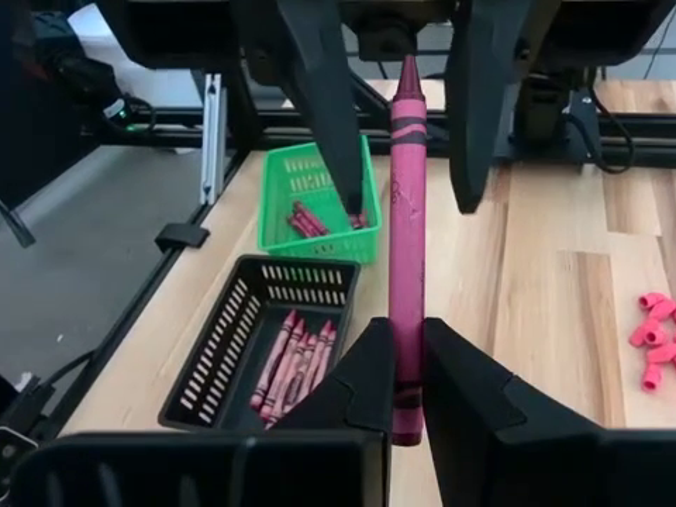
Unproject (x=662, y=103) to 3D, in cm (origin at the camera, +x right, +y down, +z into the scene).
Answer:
(39.8, -18.4, 53.3)

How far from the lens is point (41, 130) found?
2.046 metres

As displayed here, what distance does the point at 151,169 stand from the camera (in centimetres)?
217.1

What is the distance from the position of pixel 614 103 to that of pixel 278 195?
0.433 metres

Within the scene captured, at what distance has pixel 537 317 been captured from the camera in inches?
14.66

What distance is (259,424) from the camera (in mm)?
350

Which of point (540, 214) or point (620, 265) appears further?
point (540, 214)

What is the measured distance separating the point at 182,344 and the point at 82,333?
133.6 centimetres

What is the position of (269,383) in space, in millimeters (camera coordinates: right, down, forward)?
(-54, 105, 370)

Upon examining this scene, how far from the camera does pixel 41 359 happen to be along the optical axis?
150.9 centimetres

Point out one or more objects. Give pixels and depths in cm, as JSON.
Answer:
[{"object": "long magenta crayon", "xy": [406, 240], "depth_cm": 10.3}]

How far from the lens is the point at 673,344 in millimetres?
323

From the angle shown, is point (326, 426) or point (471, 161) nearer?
point (326, 426)

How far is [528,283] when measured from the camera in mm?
397

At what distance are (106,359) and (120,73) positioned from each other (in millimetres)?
465

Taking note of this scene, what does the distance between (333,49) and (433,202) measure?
387 mm

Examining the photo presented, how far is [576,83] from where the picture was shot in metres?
0.443

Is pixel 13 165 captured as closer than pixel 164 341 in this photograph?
No
